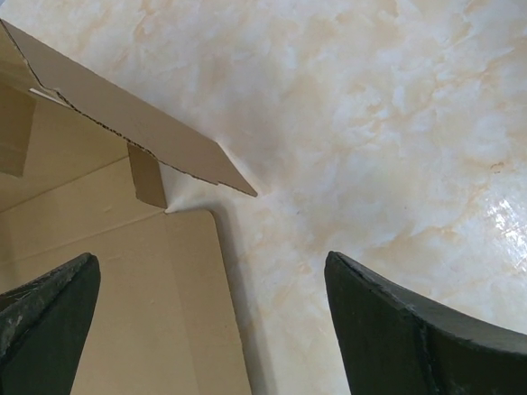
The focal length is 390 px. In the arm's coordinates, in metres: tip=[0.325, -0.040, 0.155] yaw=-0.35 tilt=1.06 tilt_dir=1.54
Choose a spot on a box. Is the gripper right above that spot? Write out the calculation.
Box: at (3, 150)
Spot straight below the gripper: (313, 255)
Error right in the image: about -0.122 m
Error up in the image: about 0.055 m
Image right, in the arm's axes = (cos(yaw), sin(yaw)) = (cos(-0.35), sin(-0.35)) = (0.939, -0.343)
Image up, in the arm's axes = (-sin(yaw), cos(yaw)) = (0.343, 0.939)
Move = error right * image right + error up * image up = -0.122 * (0.939, -0.343) + 0.055 * (0.343, 0.939) = (-0.096, 0.093) m
New position = tip + move = (0.325, -0.040) + (-0.096, 0.093) = (0.229, 0.053) m
Distance to move = sqrt((-0.096)^2 + 0.093^2) = 0.134 m
Lined up (within 0.02 m)? 0.134 >= 0.02, so no
